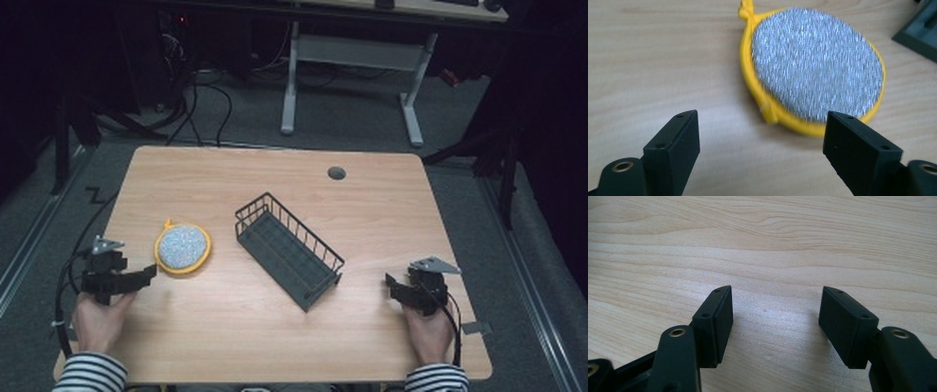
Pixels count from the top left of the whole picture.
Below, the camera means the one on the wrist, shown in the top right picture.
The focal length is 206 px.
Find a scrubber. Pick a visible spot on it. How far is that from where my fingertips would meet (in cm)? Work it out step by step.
Where the fingertips would meet: pixel (760, 126), depth ≈ 11.4 cm
Scrubber: pixel (816, 66), depth ≈ 15.1 cm
Forward = object depth - fingertip depth = 15.1 - 11.4 = 3.7 cm
Right of the fingertips ≈ 4.5 cm
Down from the fingertips ≈ -4.2 cm
Total distance = √(forward² + right² + down²) = √(3.7² + 4.5² + (-4.2)²) = 7.2 cm
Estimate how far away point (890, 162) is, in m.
0.07
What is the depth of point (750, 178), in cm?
14.1
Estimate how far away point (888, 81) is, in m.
0.19
